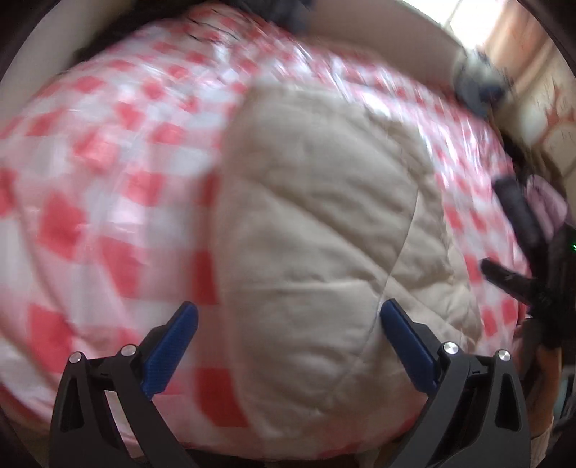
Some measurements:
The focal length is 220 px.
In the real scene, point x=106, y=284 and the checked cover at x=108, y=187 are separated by 129 millimeters, point to point.
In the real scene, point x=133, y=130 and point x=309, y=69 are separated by 549 millimeters, point to point.
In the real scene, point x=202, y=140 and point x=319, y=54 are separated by 643 millimeters, point to point.
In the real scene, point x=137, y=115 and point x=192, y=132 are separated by 118 millimeters, point to point.
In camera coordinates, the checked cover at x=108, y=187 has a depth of 210 millimeters.
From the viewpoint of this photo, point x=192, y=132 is 300 millimeters away.
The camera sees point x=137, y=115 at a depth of 270 millimeters.
